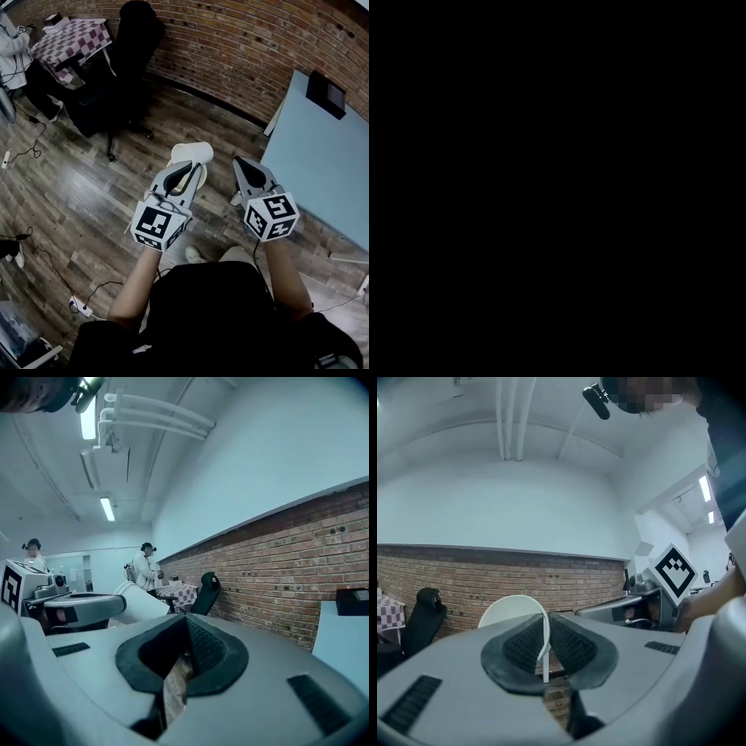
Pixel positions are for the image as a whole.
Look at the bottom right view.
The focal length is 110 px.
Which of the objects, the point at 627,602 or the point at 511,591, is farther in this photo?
the point at 511,591

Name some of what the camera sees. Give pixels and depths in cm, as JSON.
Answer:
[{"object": "thin rim wall", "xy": [546, 645], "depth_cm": 10.1}]

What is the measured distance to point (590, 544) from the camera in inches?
48.06

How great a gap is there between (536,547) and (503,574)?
0.415m

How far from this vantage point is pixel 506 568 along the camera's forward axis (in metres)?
0.960

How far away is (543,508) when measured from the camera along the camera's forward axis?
109.6 centimetres

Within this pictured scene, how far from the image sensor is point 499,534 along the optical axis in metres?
0.875

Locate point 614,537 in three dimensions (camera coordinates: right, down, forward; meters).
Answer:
(0.713, -0.318, 1.402)

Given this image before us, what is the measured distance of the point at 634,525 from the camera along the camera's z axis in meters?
1.380

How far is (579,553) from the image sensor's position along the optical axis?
1140 mm

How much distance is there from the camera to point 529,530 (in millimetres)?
988

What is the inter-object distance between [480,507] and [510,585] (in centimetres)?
85.2

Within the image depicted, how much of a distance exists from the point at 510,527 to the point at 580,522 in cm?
77.6

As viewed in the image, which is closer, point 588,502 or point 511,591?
point 511,591

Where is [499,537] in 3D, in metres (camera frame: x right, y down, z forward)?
(-0.556, -0.220, 0.868)

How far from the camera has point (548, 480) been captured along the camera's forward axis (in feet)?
3.978

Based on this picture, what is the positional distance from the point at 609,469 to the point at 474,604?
2902 millimetres

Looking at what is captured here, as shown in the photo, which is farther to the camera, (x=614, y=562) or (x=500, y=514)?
(x=614, y=562)
